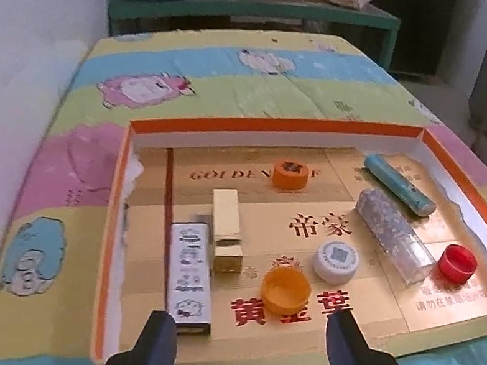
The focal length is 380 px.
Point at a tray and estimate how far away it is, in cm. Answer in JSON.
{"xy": [478, 209], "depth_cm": 29.5}
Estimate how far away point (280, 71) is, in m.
0.52
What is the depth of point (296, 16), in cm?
91.2
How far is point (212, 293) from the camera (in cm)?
23.4
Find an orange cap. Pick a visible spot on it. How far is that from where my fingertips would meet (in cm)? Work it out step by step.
Where the fingertips would meet: at (252, 320), depth ≈ 13.1 cm
Orange cap: at (287, 288), depth ≈ 23.5 cm
Forward = object depth - fingertip depth = 23.5 - 13.1 = 10.4 cm
Right of the fingertips ≈ 2.1 cm
Down from the fingertips ≈ 0.8 cm
Distance = sqrt(forward^2 + right^2 + down^2) = sqrt(10.4^2 + 2.1^2 + 0.8^2) = 10.6 cm
